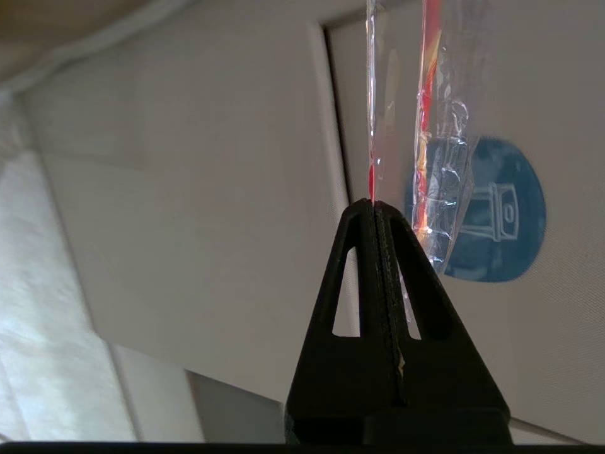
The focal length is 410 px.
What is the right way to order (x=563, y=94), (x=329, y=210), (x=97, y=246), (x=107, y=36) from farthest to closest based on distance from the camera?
(x=97, y=246) > (x=107, y=36) > (x=329, y=210) > (x=563, y=94)

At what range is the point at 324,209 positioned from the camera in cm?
32.9

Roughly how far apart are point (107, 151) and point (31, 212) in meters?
0.249

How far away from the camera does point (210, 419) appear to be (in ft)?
2.836

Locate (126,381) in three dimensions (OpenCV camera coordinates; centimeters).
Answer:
(-31.8, 28.3, 77.7)

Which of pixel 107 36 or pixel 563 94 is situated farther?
pixel 107 36

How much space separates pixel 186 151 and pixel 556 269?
0.340 m

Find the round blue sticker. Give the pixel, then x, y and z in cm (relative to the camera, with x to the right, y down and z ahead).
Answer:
[500, 215], at (12.3, -0.7, 24.5)

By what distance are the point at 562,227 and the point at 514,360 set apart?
0.104m

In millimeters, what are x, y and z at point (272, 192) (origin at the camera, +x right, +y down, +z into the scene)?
(-24, -30, 360)

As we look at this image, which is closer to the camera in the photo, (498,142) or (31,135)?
(498,142)

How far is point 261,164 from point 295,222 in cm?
5.7

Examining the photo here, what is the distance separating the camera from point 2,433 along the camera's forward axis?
0.651 m

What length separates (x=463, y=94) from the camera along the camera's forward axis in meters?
0.235

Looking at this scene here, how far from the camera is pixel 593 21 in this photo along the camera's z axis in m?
0.180

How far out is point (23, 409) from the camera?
2.186 ft

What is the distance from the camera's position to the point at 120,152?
0.506 meters

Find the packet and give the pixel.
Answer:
(440,158)

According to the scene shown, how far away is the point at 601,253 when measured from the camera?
210 millimetres
